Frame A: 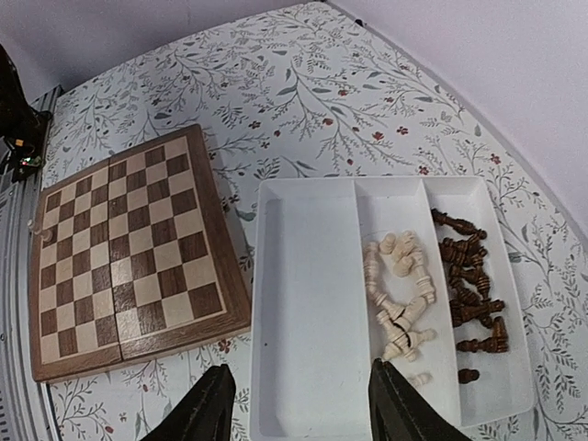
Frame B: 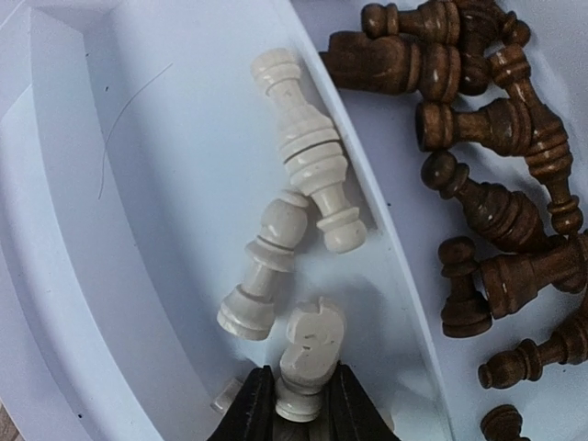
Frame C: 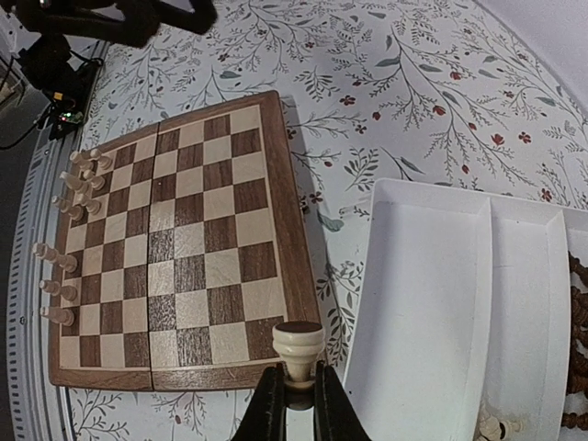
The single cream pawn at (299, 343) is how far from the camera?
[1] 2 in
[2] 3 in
2

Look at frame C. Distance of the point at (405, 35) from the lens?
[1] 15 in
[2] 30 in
1

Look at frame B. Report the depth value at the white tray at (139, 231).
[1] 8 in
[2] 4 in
2

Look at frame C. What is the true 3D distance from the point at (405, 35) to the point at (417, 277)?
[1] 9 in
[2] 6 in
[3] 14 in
3

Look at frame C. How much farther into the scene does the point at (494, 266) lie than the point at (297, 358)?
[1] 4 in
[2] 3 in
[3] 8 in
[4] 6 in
4

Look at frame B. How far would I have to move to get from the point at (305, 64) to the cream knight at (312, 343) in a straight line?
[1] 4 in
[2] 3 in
2

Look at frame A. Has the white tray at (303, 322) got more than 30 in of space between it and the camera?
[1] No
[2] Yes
1

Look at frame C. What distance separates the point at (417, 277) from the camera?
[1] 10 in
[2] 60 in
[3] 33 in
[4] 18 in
1

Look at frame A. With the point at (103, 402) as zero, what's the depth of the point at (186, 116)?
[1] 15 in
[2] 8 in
2

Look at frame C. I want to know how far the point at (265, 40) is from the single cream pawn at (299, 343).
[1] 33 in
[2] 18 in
2

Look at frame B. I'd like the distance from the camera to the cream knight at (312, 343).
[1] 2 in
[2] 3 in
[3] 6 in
2

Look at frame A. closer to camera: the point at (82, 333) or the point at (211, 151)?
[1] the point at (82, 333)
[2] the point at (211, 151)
1

